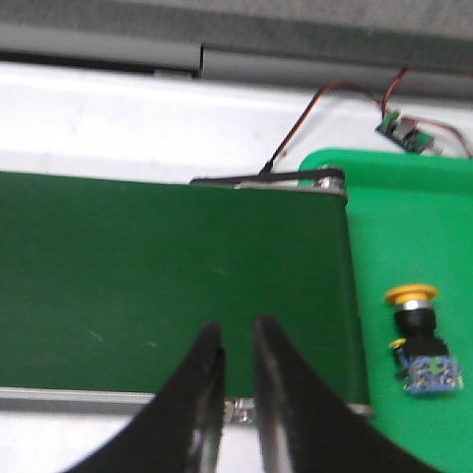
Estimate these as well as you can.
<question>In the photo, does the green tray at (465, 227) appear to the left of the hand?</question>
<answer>no</answer>
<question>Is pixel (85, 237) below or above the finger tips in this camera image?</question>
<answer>above</answer>
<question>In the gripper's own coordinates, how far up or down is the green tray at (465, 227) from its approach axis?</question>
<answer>3.1 in down</answer>
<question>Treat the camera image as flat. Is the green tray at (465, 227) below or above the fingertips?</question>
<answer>above</answer>
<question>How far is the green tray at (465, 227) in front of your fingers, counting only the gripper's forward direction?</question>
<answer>approx. 11.9 in</answer>
